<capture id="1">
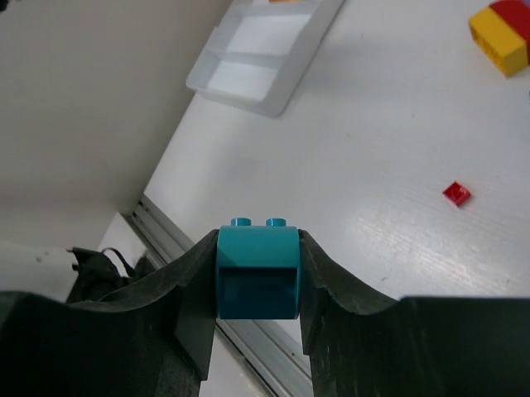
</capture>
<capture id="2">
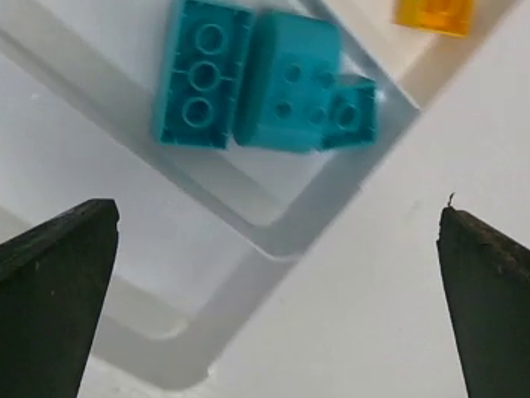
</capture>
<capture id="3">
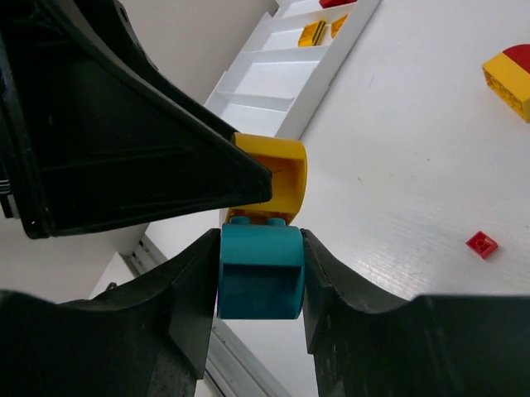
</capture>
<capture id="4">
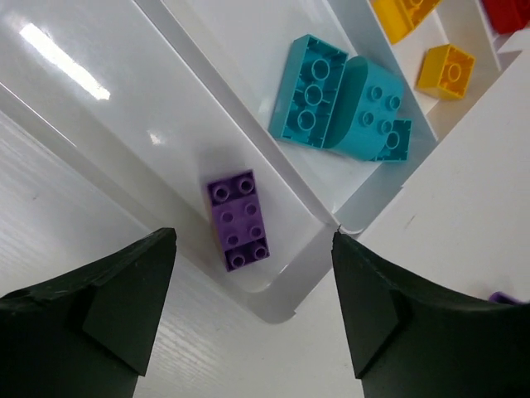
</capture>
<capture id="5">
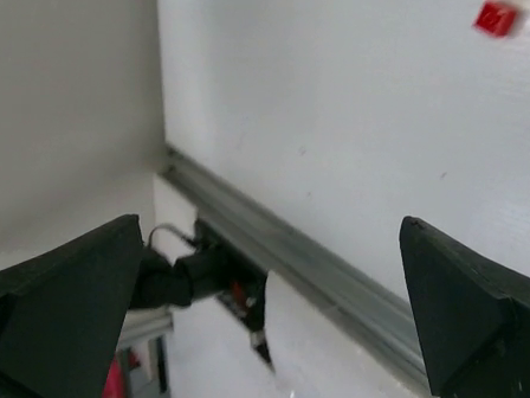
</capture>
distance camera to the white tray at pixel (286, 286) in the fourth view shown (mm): 240
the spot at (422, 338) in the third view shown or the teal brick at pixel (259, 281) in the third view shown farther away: teal brick at pixel (259, 281) in the third view shown
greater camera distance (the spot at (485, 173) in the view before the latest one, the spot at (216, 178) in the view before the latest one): spot at (485, 173) in the view before the latest one
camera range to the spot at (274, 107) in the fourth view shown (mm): 218
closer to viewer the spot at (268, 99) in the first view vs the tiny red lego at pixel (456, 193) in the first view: tiny red lego at pixel (456, 193) in the first view
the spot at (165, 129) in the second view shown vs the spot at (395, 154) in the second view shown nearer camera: spot at (165, 129) in the second view shown
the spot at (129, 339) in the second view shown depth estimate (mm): 305
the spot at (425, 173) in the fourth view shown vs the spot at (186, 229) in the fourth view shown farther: spot at (425, 173) in the fourth view shown
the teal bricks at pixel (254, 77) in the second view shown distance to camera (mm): 257
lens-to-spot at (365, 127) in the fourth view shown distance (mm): 205
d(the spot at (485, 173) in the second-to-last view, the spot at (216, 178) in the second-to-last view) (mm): 276
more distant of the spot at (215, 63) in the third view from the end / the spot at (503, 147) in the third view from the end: spot at (215, 63) in the third view from the end
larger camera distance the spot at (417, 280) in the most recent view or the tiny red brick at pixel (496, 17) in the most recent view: tiny red brick at pixel (496, 17) in the most recent view
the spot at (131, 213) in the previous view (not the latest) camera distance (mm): 201
